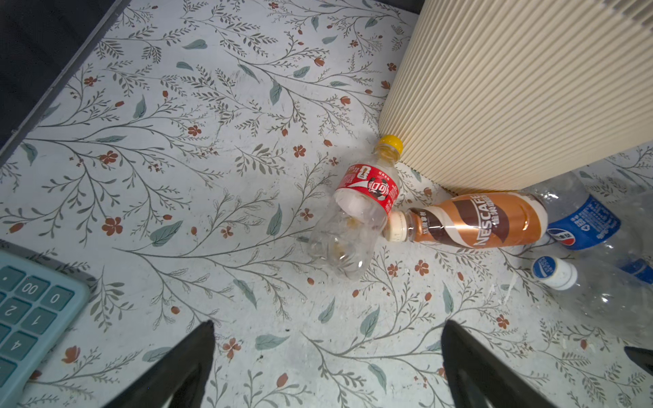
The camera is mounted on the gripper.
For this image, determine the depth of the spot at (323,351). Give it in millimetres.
approx. 222 mm
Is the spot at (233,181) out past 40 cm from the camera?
no
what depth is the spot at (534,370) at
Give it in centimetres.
approx. 24.6 cm
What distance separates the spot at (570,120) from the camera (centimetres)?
approx. 16.9 cm
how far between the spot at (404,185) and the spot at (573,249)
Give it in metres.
approx. 0.210 m
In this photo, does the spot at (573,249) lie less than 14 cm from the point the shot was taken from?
no
